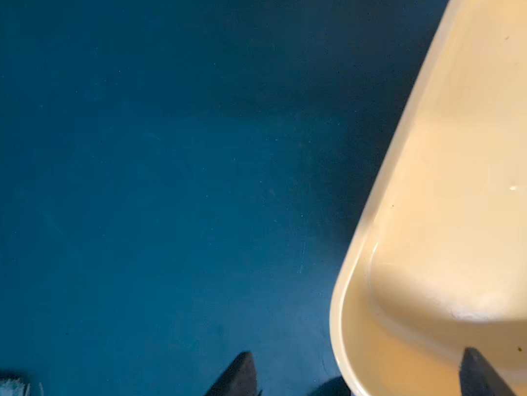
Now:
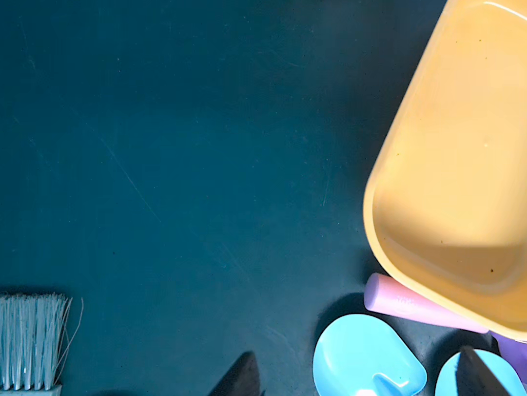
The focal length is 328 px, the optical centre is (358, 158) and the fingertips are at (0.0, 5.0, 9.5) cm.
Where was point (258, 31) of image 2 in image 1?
[204, 54]
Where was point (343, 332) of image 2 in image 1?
out of view
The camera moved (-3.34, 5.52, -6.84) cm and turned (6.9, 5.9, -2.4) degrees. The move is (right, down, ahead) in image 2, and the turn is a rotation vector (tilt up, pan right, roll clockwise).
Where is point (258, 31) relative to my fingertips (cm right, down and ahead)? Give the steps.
Match in image 1: (204, 54)
Lens distortion: small
With the camera's turn undone = (204, 54) rotated by (-6.9, -5.9, 2.4) degrees = (170, 85)
Shift in x = 170 − 258 = -88 px
Pixels from centre = 170 − 358 = -188 px
Depth = (focal length × move right − pixels from centre × move ahead) / shift = (328 × (-3.34) − (-188) × (-6.84)) / (-88) = (-1095.52 − 1285.92) / (-88) = -2381.44 / (-88) = 27.1 cm
Right of the camera ≈ -8.4 cm
Down from the camera ≈ -10.0 cm
From the fingertips = (right, down, depth) − fingertips = (-8.4, -10.0, 27.1) − (0.0, 5.0, 9.5) = (-8.4, -15.0, 17.6) cm
Between the fingers? no
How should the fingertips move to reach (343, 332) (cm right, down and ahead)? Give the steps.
Match in image 1: out of view, so can't triangulate
Estimated depth ≈ 24.7 cm
Right of the camera ≈ -1.1 cm
Down from the camera ≈ 12.2 cm
From the fingertips = (right, down, depth) − fingertips = (-1.1, 12.2, 24.7) − (0.0, 5.0, 9.5) = (-1.1, 7.2, 15.2) cm
Between the fingers? no
